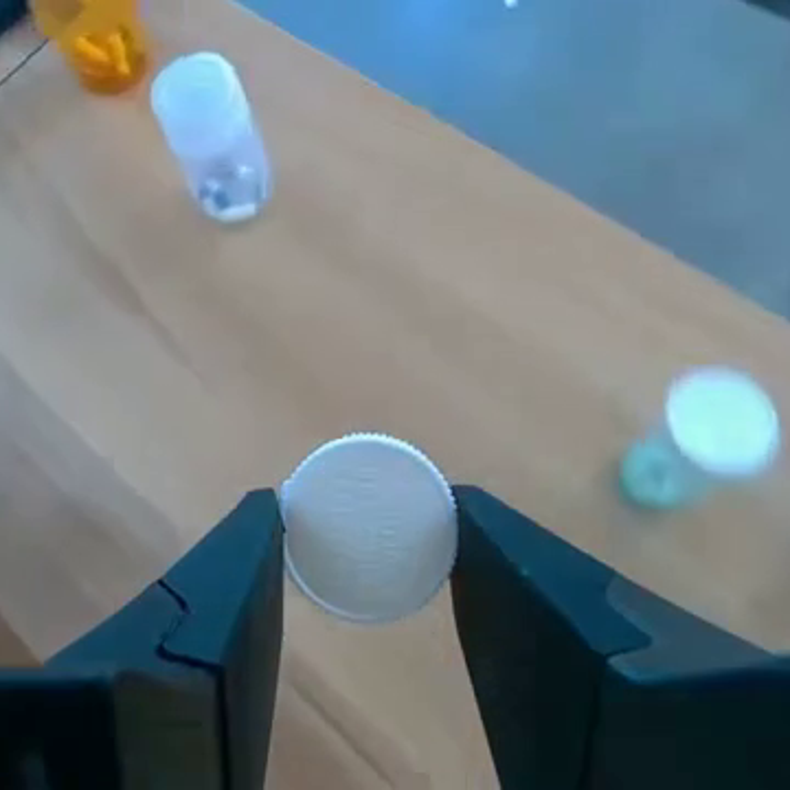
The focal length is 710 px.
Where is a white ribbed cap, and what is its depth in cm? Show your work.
Location: (198, 95)
Edges: (180, 57), (220, 150)
Apparent span = √((220 - 180)² + (150 - 57)²) = 101 px
Real span ≈ 3.4 cm
Depth = focal length × real span / apparent span = 710 × 3.4 / 101 = 23.9 cm
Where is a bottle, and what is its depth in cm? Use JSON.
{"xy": [93, 40], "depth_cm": 30.3}
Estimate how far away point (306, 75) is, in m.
0.31
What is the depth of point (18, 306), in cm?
29.5
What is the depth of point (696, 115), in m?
1.32
